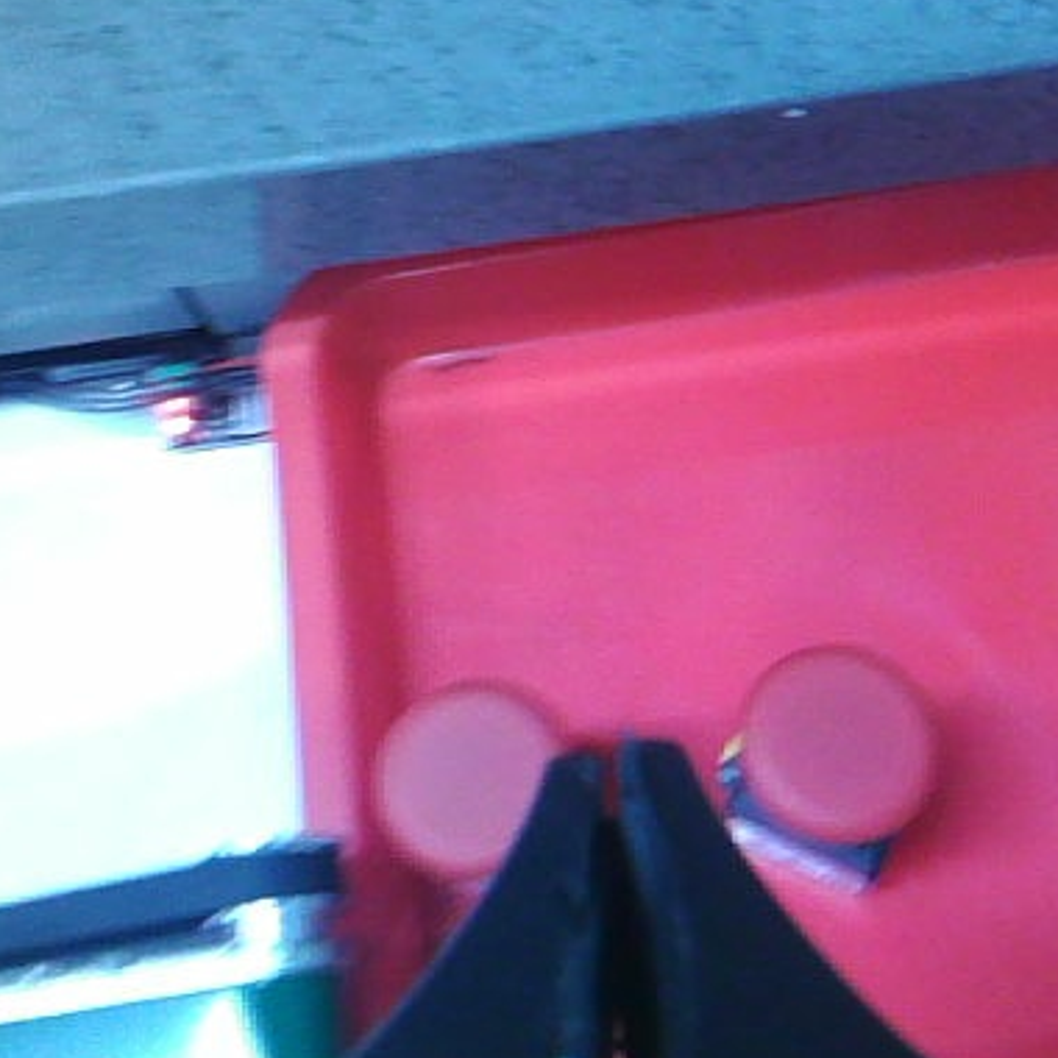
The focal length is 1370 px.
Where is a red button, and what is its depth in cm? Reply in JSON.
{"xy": [839, 739], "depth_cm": 26.0}
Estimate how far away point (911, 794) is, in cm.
25.6
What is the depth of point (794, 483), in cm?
36.5
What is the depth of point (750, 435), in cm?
37.1
